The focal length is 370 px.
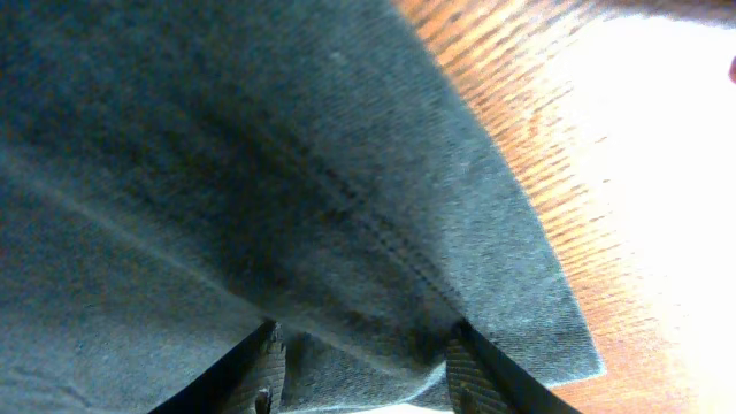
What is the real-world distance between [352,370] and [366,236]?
0.165 ft

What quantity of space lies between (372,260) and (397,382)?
48mm

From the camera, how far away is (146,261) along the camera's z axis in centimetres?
7.8

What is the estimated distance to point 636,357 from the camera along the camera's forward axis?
0.108m

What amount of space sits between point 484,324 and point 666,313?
0.044 metres

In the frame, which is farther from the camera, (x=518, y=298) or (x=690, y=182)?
(x=518, y=298)

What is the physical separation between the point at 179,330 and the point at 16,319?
0.138 feet

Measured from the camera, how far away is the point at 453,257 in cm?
7.3

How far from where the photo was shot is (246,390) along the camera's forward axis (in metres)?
0.068

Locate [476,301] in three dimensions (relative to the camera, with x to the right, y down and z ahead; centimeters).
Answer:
(2.5, 2.2, 8.4)

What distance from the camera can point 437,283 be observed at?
3.10 inches

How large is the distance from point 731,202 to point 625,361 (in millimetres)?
68

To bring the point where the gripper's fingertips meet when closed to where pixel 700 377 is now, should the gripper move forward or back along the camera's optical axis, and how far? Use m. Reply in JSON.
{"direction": "forward", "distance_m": 0.022}

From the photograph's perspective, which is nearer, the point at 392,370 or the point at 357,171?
the point at 357,171

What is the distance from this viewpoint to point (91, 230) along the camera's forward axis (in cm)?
7.2

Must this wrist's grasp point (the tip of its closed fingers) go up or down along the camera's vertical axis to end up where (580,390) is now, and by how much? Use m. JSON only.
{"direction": "down", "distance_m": 0.029}

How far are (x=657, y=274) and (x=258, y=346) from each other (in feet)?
0.282

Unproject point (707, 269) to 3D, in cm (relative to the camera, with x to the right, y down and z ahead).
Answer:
(7.2, 1.3, 7.7)

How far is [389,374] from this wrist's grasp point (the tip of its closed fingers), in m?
0.014

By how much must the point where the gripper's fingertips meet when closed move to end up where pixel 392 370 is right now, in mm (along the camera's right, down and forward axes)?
(8, 9, 5)

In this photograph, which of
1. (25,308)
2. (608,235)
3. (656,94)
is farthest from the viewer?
(25,308)

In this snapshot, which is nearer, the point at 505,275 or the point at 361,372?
the point at 505,275

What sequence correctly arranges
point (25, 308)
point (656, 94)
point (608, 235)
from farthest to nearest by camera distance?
point (25, 308)
point (608, 235)
point (656, 94)

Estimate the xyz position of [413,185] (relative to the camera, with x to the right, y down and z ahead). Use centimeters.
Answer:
(0.8, -0.3, 6.2)

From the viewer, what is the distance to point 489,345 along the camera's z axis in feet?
0.255

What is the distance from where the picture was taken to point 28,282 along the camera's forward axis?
0.279 ft

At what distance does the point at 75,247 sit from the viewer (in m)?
0.076
